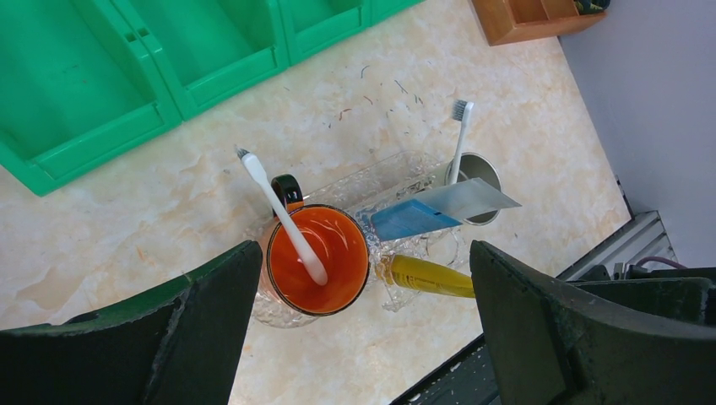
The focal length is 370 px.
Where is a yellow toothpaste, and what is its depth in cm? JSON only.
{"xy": [406, 272], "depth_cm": 30.6}
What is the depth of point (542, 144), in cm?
57.5
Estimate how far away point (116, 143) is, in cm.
29.2
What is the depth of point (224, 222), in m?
0.350
